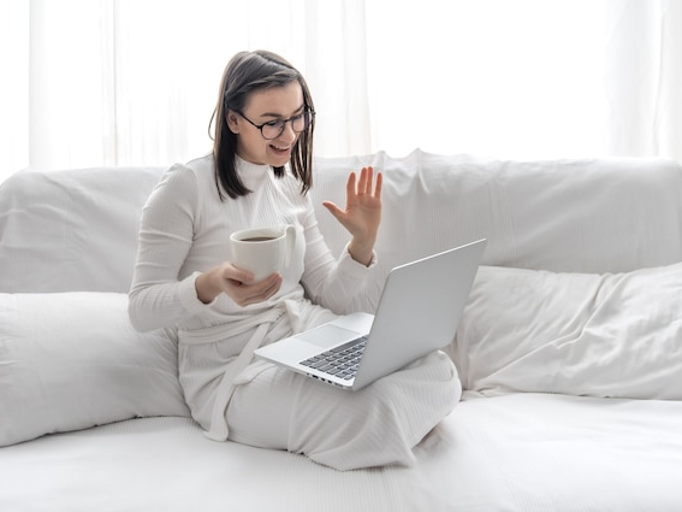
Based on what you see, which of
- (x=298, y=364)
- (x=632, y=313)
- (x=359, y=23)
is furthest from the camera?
(x=359, y=23)

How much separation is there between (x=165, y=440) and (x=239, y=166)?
58 cm

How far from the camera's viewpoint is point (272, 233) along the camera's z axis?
3.91 ft

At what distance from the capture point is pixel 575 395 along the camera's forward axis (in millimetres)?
1548

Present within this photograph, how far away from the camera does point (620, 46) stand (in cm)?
218

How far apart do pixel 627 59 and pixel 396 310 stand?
1.44m

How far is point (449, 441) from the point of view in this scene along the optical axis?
4.30 ft

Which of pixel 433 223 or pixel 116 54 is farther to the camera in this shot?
pixel 116 54

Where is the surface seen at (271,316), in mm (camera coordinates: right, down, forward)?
(-149, 128, 1530)

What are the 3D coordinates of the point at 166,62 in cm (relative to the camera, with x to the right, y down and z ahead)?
(-54, -59, 221)

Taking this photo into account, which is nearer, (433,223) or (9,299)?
(9,299)

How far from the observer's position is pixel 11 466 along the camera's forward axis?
4.15 ft

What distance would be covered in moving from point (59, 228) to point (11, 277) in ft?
0.52

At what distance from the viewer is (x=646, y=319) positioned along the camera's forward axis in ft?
5.20

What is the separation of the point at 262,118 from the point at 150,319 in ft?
1.49

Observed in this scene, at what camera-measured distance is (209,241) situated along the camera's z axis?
1.48m

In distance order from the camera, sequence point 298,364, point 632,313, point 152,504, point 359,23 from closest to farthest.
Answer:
point 152,504 < point 298,364 < point 632,313 < point 359,23

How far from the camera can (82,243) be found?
1.73m

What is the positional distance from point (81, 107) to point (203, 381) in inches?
46.9

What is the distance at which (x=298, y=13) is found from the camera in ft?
7.23

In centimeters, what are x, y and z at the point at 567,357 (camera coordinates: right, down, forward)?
(50, 22, 159)

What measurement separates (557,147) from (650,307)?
80cm

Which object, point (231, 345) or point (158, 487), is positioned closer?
point (158, 487)
